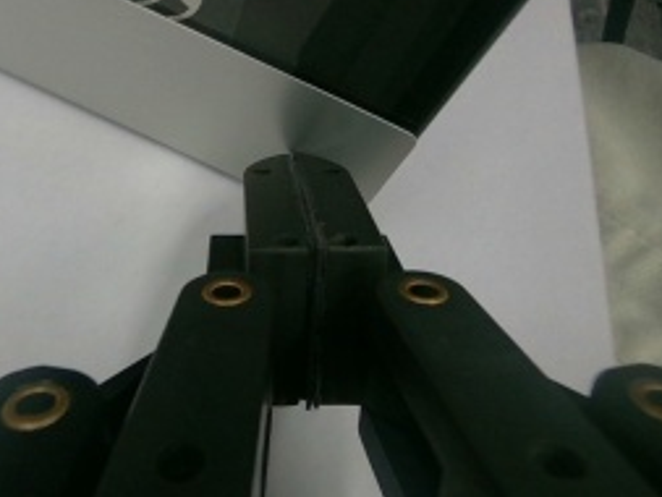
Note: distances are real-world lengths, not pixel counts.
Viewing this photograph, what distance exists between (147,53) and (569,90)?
10.6cm

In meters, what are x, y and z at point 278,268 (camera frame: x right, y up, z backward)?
(-0.007, -0.003, -0.076)

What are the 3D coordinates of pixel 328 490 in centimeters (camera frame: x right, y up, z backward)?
(-0.1, -4.2, -10.0)

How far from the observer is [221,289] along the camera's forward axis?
72 mm

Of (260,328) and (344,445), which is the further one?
(344,445)

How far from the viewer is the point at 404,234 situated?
121 mm

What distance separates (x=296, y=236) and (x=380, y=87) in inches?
1.09

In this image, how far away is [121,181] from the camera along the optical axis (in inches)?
4.16

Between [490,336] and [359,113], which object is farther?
[359,113]

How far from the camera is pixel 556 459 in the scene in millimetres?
54

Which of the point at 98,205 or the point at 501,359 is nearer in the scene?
the point at 501,359

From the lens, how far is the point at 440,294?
75 mm

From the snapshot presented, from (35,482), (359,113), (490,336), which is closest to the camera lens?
(35,482)

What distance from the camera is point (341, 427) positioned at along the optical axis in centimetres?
10.3

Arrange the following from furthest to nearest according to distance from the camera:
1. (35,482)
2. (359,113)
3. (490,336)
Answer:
(359,113), (490,336), (35,482)

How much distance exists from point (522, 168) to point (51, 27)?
0.103 m

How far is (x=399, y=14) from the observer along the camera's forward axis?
0.080m

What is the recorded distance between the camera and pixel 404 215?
0.401 feet

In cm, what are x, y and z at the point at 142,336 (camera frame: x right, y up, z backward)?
(-3.3, -1.6, -9.8)

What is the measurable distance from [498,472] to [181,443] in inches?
1.09

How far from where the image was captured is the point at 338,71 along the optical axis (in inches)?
3.44

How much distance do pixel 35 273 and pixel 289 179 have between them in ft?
0.159
